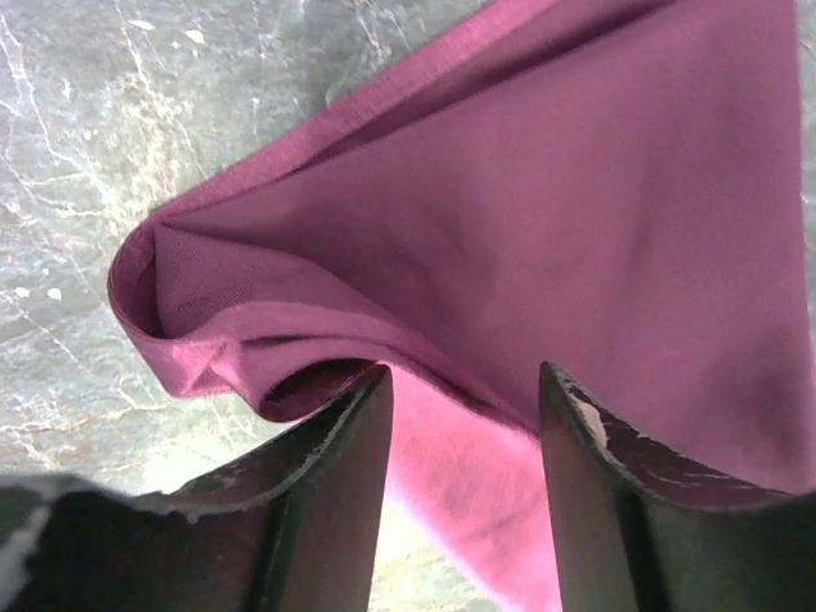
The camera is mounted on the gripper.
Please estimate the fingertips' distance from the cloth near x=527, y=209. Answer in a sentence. The cloth is located 5.3 centimetres from the end effector's fingertips.
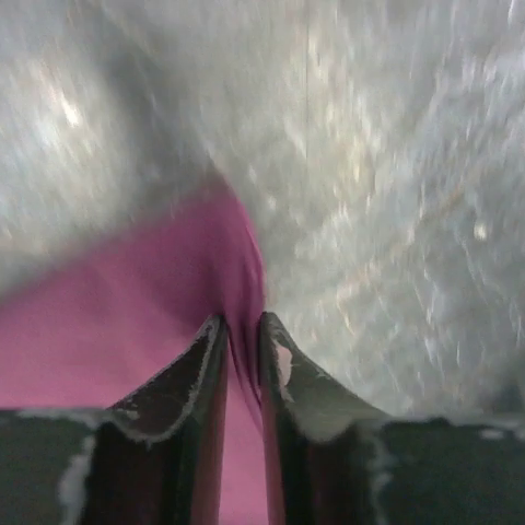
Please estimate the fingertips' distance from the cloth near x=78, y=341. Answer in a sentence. The cloth is located 5.1 centimetres from the end effector's fingertips.
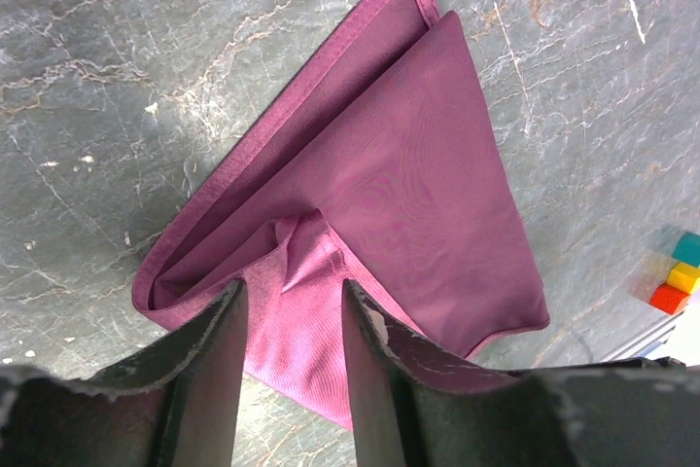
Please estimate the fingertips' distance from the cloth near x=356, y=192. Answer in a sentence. The cloth is located 6.2 centimetres from the end effector's fingertips.
